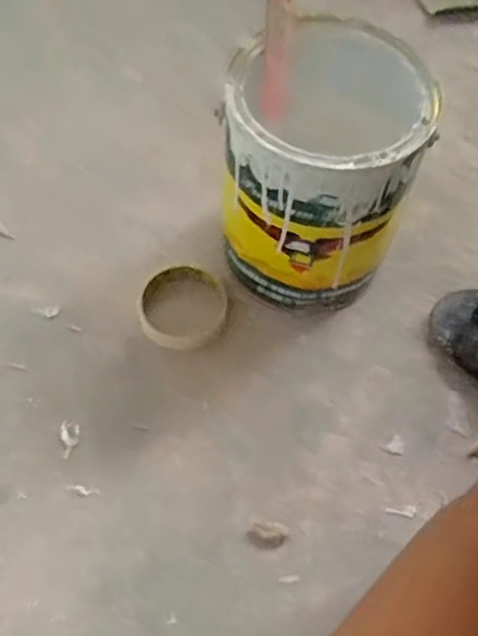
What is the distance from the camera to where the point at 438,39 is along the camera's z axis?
3.070ft

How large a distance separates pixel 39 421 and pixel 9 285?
0.15 metres

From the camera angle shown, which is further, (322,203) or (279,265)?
(279,265)

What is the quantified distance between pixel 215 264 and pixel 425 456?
0.27m

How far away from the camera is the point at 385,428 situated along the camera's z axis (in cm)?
59.7

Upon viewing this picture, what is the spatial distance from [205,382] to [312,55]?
0.30 m

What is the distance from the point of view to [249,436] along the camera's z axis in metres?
0.58

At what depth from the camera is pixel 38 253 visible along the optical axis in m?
0.67

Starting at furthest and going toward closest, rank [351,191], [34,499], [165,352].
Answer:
[165,352] → [34,499] → [351,191]

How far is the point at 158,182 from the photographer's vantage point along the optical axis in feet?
2.37

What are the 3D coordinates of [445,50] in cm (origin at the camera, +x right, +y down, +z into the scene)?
(29.0, -37.5, 94.1)

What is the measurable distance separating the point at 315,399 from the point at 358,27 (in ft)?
1.03

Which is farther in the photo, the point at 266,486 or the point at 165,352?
the point at 165,352

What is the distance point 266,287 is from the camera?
642 millimetres

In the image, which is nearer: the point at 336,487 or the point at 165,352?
the point at 336,487

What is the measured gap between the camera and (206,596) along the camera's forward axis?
0.52 m

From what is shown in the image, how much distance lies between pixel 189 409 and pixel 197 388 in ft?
0.07

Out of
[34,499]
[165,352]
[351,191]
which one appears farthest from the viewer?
[165,352]

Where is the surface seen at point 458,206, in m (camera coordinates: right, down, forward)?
(0.240, -0.122, 0.733)

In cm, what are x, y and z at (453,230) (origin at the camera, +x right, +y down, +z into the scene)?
(23.0, -9.4, 71.8)

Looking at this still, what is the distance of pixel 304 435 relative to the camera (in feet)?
1.93

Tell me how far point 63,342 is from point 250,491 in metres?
0.22

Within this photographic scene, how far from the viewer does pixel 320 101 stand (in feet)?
2.10
